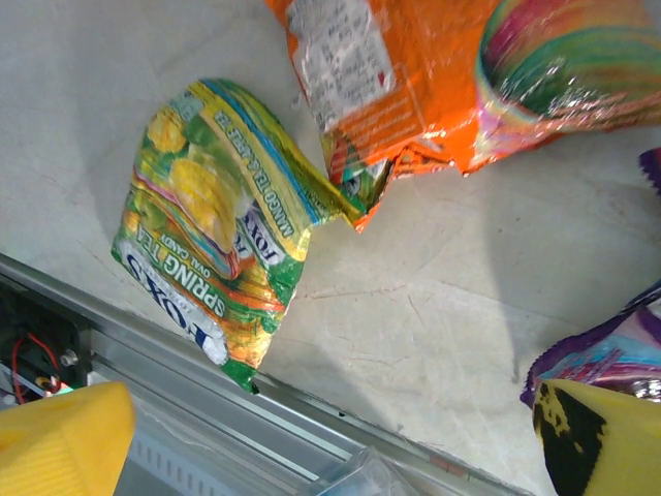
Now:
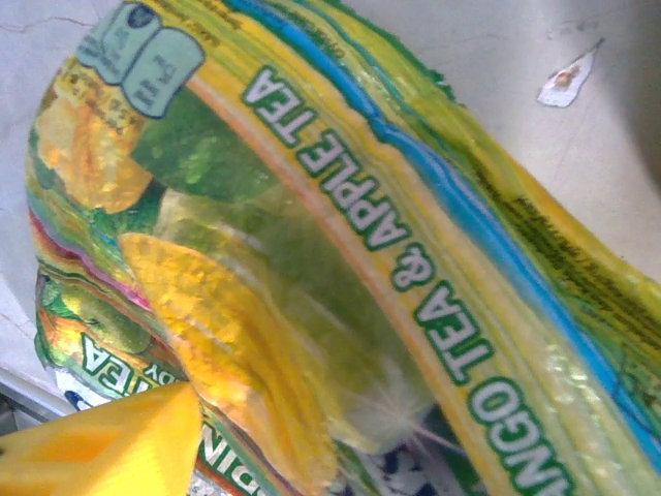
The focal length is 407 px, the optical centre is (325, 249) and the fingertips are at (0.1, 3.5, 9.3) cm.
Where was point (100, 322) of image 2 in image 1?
[146, 213]
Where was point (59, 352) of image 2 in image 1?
[128, 231]
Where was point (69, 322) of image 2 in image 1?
[135, 215]
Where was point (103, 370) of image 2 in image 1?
[144, 240]
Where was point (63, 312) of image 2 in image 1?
[133, 209]
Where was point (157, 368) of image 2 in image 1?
[165, 235]
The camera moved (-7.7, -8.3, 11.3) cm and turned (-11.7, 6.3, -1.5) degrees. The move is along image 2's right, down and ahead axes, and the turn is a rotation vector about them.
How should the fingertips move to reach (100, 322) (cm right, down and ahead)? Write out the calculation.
Match in image 1: (146, 213)
Lens distortion: small
Without the rotation = (146, 213) rotated by (11.7, -6.3, 1.5) degrees = (83, 116)
Shift in y = 116 - 322 = -206 px
Pixels from centre = 116 - 249 = -133 px
Depth = (focal length * move down - pixels from centre * move ahead) / shift = (407 * (-8.3) - (-133) * 11.3) / (-206) = (-3378.1 - (-1502.9)) / (-206) = -1875.2 / (-206) = 9.1 cm
Right of the camera = (x - centre x) * depth / focal length = (100 - 325) * 9.1 / 407 = -5.0 cm
Down from the camera = (y - centre y) * depth / focal length = (322 - 249) * 9.1 / 407 = 1.6 cm
Offset = (right, down, depth) - fingertips = (-5.0, 1.6, 9.1) - (0.1, 3.5, 9.3) = (-5.1, -1.9, -0.2) cm
Between the fingers? no
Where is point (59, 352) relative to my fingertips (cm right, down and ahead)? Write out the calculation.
Match in image 1: (128, 231)
Lens distortion: small
Without the rotation = (128, 231) rotated by (11.7, -6.3, 1.5) degrees = (63, 135)
Shift in y = 135 - 352 = -217 px
Pixels from centre = 135 - 249 = -114 px
Depth = (focal length * move down - pixels from centre * move ahead) / shift = (407 * (-8.3) - (-114) * 11.3) / (-217) = (-3378.1 - (-1288.2)) / (-217) = -2089.9 / (-217) = 9.6 cm
Right of the camera = (x - centre x) * depth / focal length = (59 - 325) * 9.6 / 407 = -6.3 cm
Down from the camera = (y - centre y) * depth / focal length = (352 - 249) * 9.6 / 407 = 2.4 cm
Offset = (right, down, depth) - fingertips = (-6.3, 2.4, 9.6) - (0.1, 3.5, 9.3) = (-6.4, -1.1, 0.3) cm
Between the fingers? no
